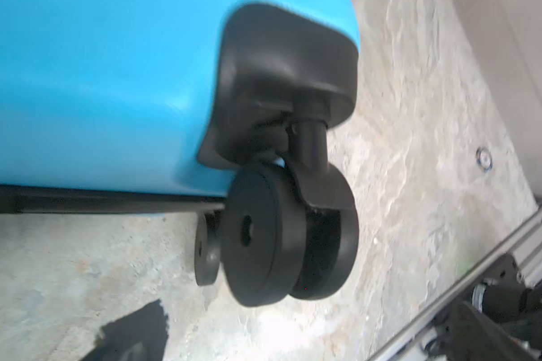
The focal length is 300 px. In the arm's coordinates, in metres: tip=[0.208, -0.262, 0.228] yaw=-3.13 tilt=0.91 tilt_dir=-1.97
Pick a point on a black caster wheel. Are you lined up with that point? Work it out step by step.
Black caster wheel: at (204, 243)
Spot straight below the gripper: (278, 306)
Gap right in the image ≈ -0.004 m
Gap up in the image ≈ 0.027 m
Image right, in the arm's axes = (cos(yaw), sin(yaw)) = (cos(-3.13), sin(-3.13)) = (-1.000, -0.012)
Image up, in the arm's axes = (-sin(yaw), cos(yaw)) = (0.012, -1.000)
Move = gap right · image right + gap up · image up = -0.004 · (-1.000, -0.012) + 0.027 · (0.012, -1.000) = (0.004, -0.027) m
Target = tip + move = (0.208, -0.262) + (0.004, -0.027) = (0.212, -0.289) m
Length of the move = √(0.004² + (-0.027)²) = 0.027 m
Lined up (within 0.02 m)? 0.027 ≥ 0.02, so no
